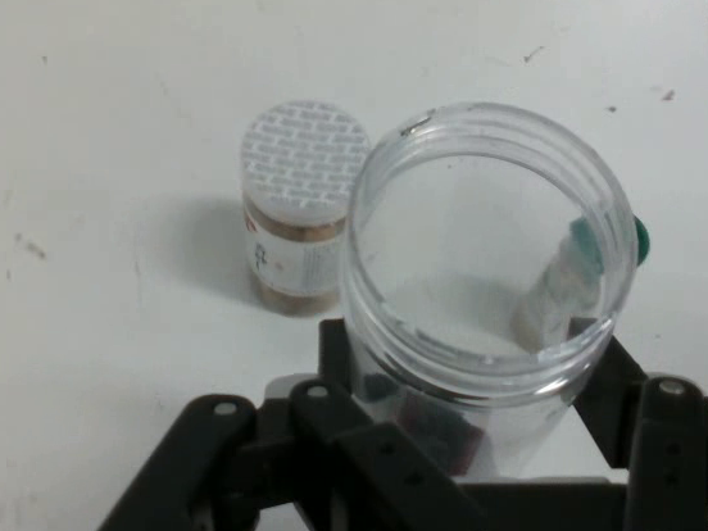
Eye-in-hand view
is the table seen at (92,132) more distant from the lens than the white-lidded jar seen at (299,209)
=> yes
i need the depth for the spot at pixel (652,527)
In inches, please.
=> around 4.1 inches
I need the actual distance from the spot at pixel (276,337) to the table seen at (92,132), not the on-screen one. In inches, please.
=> around 7.4 inches
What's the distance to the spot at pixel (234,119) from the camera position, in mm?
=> around 525 millimeters
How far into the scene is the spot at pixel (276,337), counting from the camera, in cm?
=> around 45.3 centimeters
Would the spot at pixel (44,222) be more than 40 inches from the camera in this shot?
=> no
